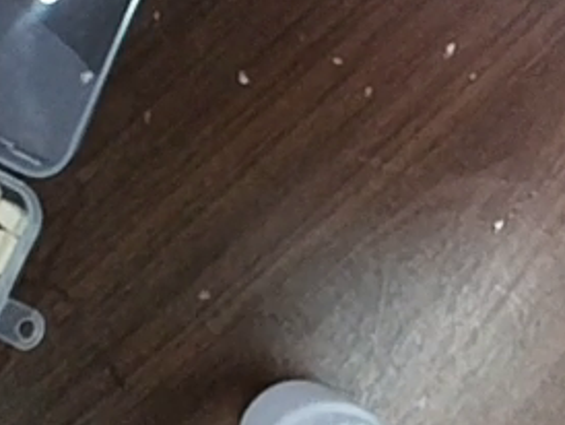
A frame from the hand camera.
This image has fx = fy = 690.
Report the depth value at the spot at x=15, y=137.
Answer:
Around 6.6 in.
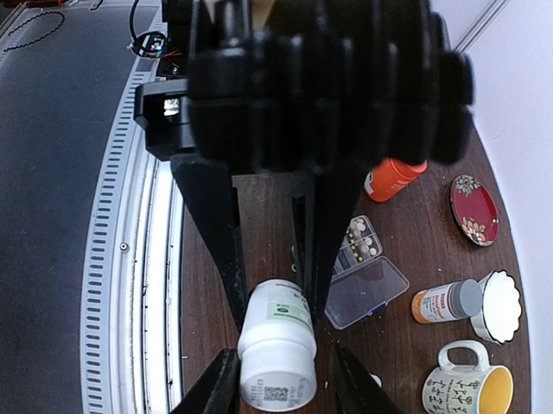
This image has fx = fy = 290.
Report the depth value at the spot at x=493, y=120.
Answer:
Around 24.7 in.
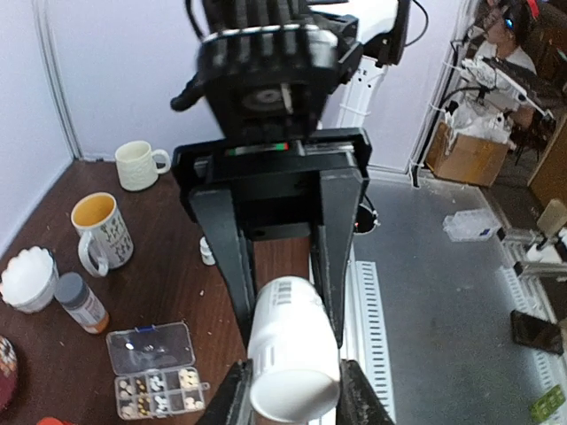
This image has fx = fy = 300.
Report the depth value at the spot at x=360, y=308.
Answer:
Around 19.3 in.
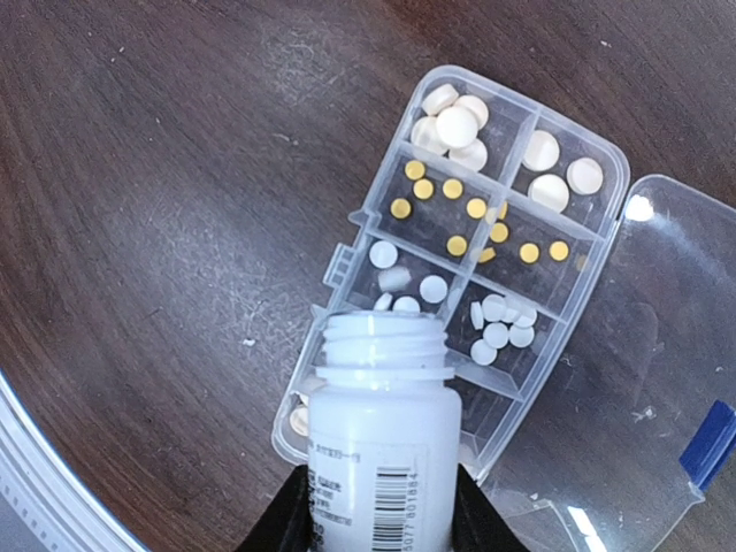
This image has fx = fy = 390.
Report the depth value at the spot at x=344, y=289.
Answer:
Around 4.3 in.
